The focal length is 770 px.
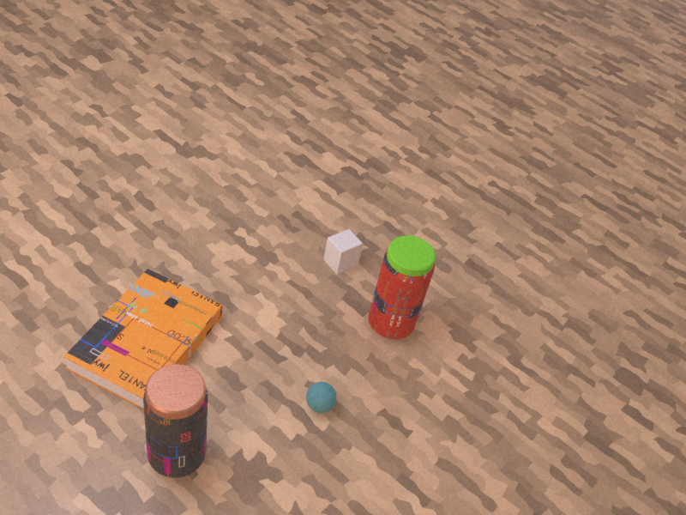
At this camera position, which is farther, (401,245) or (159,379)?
(401,245)

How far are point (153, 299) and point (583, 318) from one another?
64.6 cm

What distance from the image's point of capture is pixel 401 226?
1278mm

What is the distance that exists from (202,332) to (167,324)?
0.048 meters

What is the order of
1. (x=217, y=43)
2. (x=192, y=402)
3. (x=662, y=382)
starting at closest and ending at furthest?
(x=192, y=402) → (x=662, y=382) → (x=217, y=43)

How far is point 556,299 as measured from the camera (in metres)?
1.213

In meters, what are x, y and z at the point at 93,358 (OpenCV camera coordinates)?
(-0.317, 0.128, 0.984)

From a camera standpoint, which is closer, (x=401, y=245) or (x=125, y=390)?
(x=125, y=390)

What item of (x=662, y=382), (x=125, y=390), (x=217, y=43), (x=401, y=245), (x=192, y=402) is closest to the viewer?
(x=192, y=402)

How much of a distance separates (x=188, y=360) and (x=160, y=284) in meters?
0.120

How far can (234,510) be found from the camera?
90.1cm

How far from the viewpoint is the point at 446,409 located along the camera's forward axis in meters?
1.041

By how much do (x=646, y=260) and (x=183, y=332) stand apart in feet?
2.571

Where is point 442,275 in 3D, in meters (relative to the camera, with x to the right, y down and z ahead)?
(0.155, 0.028, 1.214)

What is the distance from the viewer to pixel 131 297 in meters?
1.060

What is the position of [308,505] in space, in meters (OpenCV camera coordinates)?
(-0.041, 0.295, 0.918)

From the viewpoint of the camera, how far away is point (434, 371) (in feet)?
3.551

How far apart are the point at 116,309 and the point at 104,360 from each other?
0.279ft

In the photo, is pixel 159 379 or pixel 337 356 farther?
pixel 337 356

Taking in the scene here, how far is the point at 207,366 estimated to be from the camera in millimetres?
1033

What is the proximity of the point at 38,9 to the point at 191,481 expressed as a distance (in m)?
1.091

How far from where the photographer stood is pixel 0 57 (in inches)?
56.52

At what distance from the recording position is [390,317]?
107.0cm
